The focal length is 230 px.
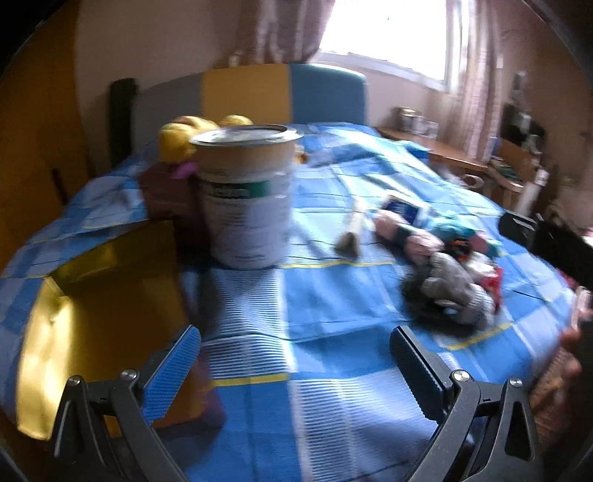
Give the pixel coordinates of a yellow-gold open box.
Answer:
(100,308)

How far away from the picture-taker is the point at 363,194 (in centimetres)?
44.5

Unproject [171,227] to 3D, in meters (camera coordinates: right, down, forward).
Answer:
(-0.167, -0.043, 0.277)

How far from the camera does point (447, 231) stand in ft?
0.928

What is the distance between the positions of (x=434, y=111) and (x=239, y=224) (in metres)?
1.668

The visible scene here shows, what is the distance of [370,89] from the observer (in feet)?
3.366

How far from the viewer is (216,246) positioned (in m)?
0.274

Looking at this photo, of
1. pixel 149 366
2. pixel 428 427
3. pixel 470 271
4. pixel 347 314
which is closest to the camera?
pixel 149 366

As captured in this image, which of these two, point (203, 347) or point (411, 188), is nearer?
point (203, 347)

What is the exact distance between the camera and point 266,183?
0.741 feet

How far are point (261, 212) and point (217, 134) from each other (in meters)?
0.105

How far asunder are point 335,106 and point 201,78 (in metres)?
0.610

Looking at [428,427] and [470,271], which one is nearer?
[428,427]

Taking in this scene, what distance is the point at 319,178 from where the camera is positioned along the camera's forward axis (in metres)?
0.497

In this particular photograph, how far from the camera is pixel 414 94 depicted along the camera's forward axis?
1043 millimetres

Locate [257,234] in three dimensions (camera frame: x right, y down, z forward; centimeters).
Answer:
(-4.2, -2.9, 26.2)

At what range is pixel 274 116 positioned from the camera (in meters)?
0.821

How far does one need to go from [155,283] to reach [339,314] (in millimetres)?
223
